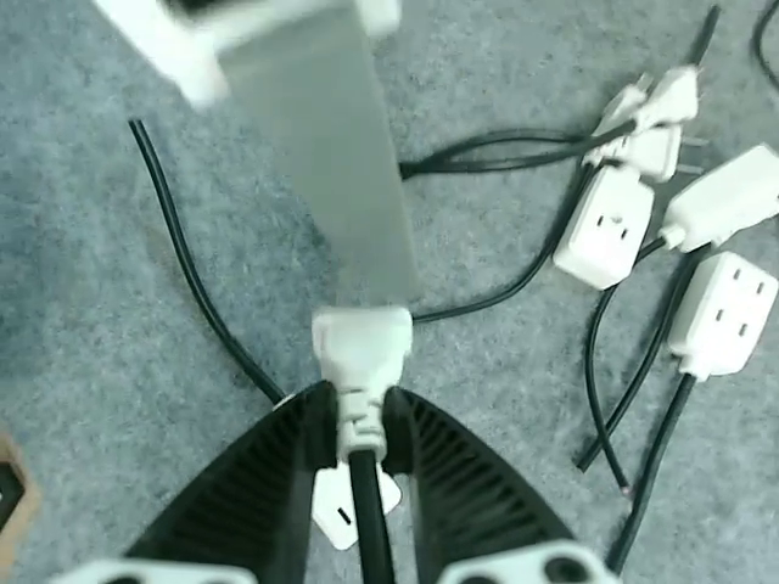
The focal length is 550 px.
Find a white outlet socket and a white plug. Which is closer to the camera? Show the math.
White outlet socket: pixel (334, 504), depth ≈ 19.1 cm
White plug: pixel (721, 319), depth ≈ 23.4 cm
Comparison: 19.1 < 23.4
Closer: white outlet socket
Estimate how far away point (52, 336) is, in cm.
21.1
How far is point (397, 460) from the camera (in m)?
0.114
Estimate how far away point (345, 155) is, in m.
0.100
